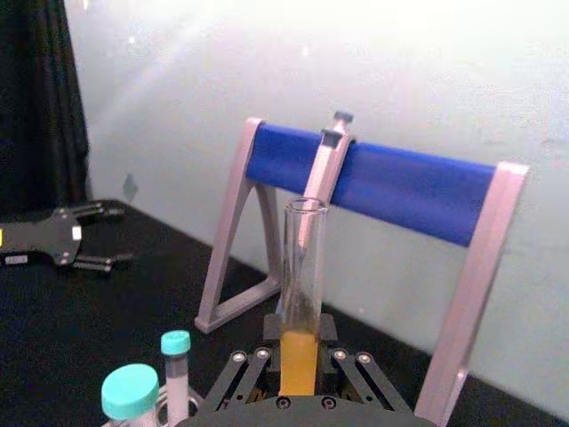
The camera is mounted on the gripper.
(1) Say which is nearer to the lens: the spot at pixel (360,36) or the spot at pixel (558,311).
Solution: spot at pixel (558,311)
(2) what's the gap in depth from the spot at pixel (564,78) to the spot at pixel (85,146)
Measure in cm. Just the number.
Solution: 62.9
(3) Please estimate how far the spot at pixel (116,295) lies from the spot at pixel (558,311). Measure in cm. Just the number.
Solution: 56.3
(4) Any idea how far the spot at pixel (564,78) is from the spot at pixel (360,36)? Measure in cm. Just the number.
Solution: 21.7
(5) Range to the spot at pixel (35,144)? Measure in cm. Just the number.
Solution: 94.2
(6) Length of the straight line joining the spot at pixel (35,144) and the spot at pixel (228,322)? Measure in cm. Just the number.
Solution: 82.1
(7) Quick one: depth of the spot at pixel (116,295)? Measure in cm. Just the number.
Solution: 52.4
